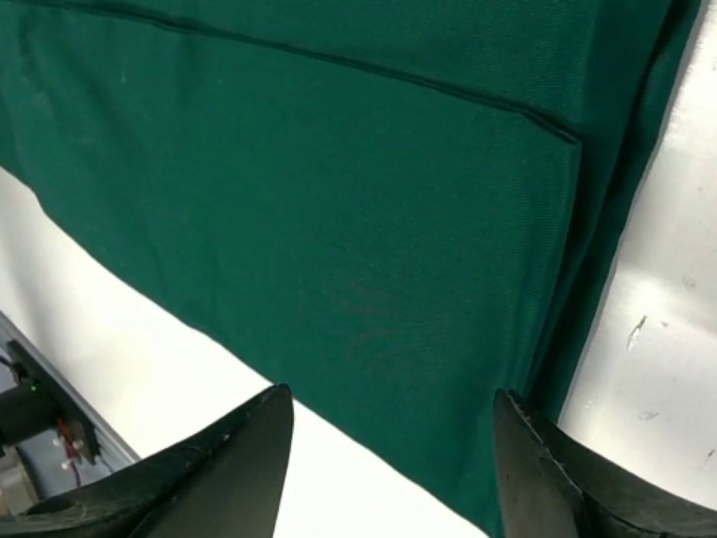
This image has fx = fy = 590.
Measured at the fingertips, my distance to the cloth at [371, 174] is 9.7 cm.
